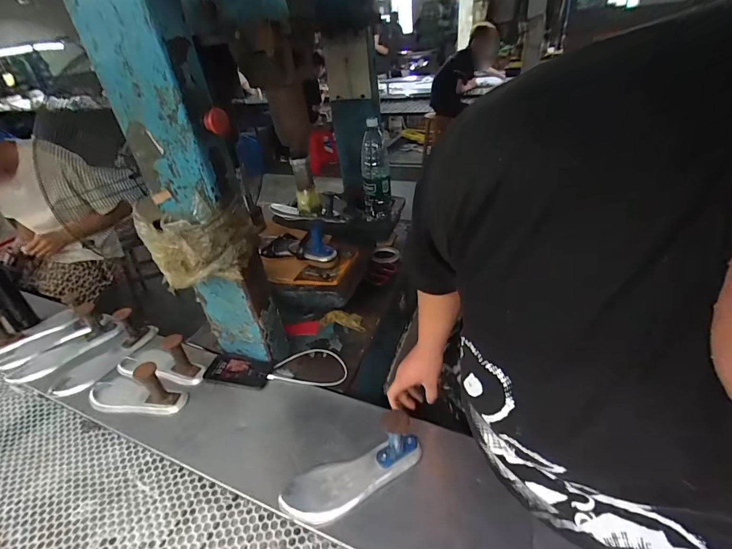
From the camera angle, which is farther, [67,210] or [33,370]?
[67,210]

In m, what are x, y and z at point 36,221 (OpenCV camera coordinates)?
(-1.377, -0.222, 1.523)

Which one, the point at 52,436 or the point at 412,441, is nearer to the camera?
the point at 412,441

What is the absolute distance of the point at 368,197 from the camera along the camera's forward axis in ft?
3.899

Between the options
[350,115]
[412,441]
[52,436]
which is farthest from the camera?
[350,115]

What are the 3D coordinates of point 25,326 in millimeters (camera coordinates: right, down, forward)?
(-979, 150, 1049)

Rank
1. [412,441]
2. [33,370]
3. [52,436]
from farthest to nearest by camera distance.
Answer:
[33,370] > [52,436] > [412,441]

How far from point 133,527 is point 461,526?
0.536m

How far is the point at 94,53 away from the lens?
1.780ft

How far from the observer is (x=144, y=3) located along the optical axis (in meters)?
0.463

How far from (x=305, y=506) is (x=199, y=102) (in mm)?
652

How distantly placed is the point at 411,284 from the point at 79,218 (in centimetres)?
138.3

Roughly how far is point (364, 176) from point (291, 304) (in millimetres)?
484

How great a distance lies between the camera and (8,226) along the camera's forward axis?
172.9cm

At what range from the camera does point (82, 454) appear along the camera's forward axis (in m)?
0.734

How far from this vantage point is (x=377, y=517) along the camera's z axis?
0.557 m

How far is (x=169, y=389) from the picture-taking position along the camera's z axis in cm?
81.2

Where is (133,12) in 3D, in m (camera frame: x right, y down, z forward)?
(-0.304, -0.343, 0.478)

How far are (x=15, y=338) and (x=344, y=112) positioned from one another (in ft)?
3.762

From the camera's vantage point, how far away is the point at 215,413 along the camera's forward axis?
0.751 metres

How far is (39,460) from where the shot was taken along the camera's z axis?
0.735m

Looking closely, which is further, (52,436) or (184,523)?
(52,436)

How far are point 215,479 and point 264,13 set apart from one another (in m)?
0.793
